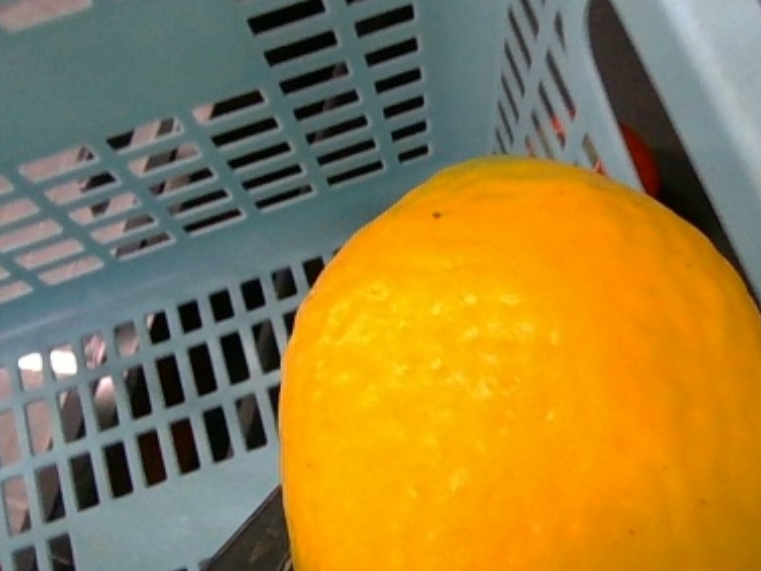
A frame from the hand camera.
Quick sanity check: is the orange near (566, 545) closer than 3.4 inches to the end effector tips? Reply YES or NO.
YES
